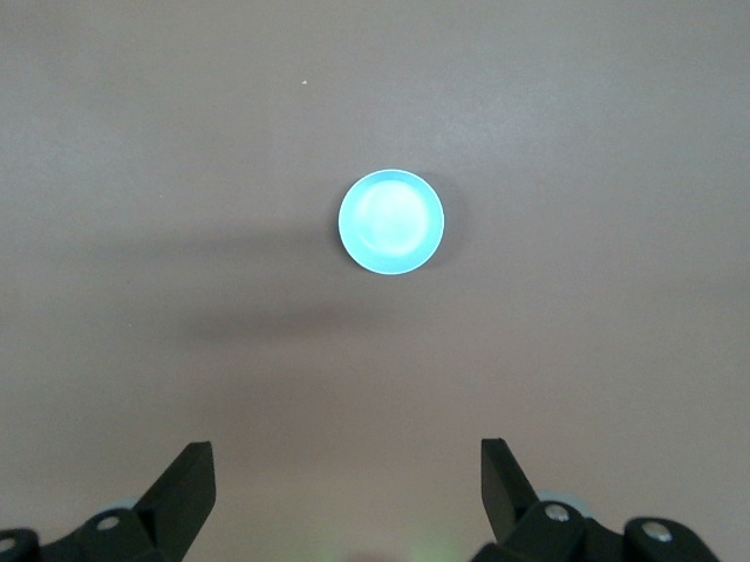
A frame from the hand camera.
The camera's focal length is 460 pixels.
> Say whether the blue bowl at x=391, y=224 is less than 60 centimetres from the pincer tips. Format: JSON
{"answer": true}
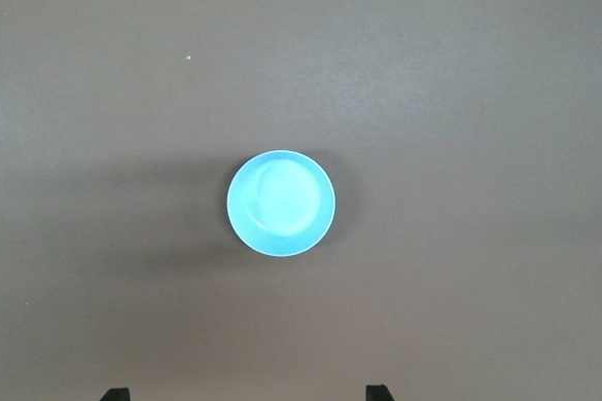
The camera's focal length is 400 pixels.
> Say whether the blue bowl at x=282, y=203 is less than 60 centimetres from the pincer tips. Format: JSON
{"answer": true}
